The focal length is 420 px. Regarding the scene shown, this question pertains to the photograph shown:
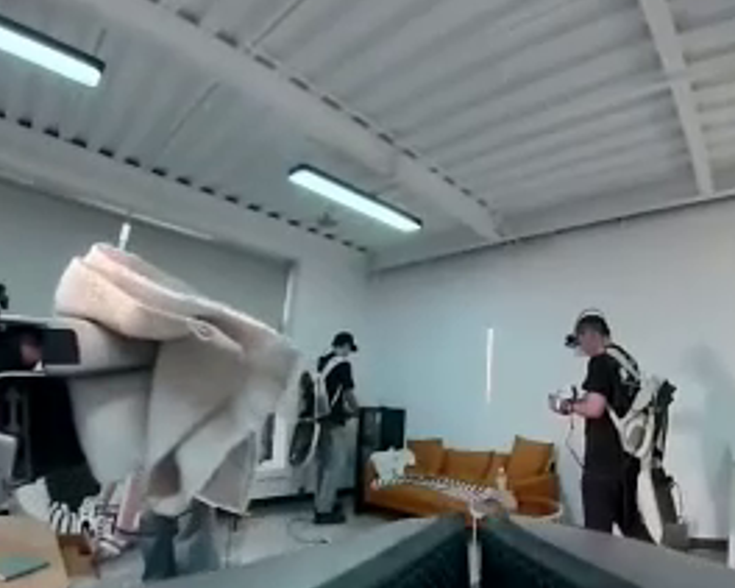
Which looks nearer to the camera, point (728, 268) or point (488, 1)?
point (488, 1)

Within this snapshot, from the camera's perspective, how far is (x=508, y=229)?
3.85 meters

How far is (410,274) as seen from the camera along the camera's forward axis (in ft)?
16.07

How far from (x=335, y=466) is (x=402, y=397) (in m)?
1.13

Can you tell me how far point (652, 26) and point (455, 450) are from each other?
3.76 m

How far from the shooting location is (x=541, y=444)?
3.29 m

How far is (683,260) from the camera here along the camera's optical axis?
2743 mm

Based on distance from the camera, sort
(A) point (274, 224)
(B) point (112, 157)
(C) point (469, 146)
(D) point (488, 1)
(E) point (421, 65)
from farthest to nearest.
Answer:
(A) point (274, 224), (B) point (112, 157), (C) point (469, 146), (E) point (421, 65), (D) point (488, 1)

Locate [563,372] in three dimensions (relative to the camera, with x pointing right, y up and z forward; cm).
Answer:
(170.6, -70.0, 336.9)

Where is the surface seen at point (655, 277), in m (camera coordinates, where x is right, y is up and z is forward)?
(2.338, 0.147, 2.899)

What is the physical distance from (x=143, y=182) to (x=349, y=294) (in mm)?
2538

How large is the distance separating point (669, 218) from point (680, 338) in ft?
3.40

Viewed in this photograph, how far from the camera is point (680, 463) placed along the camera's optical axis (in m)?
2.45

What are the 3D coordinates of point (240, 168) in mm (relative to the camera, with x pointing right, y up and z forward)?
(-1107, 1061, 3592)

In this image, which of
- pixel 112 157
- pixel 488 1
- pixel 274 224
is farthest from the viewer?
pixel 274 224

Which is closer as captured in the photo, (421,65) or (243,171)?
(421,65)

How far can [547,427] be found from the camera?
3376mm

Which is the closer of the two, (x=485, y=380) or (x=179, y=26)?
(x=179, y=26)

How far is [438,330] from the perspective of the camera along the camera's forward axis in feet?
14.72

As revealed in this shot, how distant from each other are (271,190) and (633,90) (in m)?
3.14

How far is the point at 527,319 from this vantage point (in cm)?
373.4

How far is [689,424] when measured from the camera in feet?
8.13

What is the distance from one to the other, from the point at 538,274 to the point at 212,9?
328.4 cm
